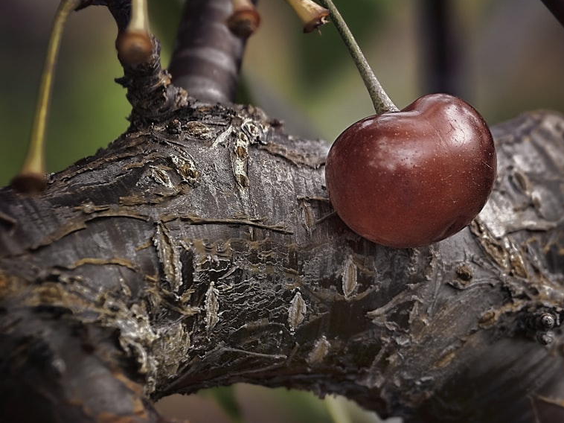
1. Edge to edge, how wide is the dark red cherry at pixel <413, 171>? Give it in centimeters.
about 2.1 cm
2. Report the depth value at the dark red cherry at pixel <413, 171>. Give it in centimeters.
about 13.7 cm
